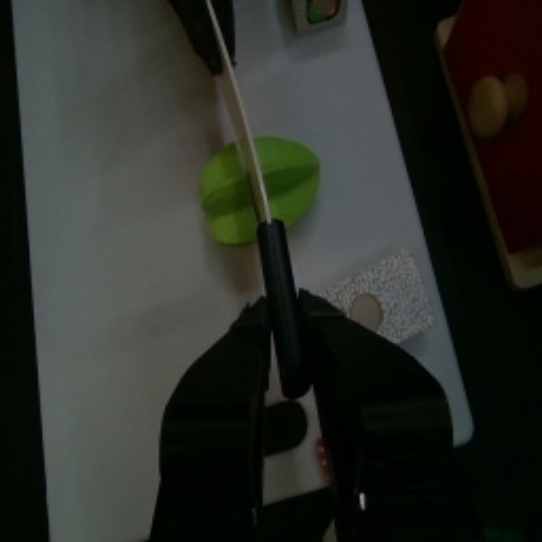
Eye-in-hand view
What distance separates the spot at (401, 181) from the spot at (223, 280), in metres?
About 0.133 m.
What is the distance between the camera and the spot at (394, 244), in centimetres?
About 22.1 cm.
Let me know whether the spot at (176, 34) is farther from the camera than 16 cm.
Yes.
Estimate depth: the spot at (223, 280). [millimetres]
About 229 mm.
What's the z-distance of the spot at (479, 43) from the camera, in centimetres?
About 21.1 cm.
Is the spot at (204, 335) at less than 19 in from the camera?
Yes.
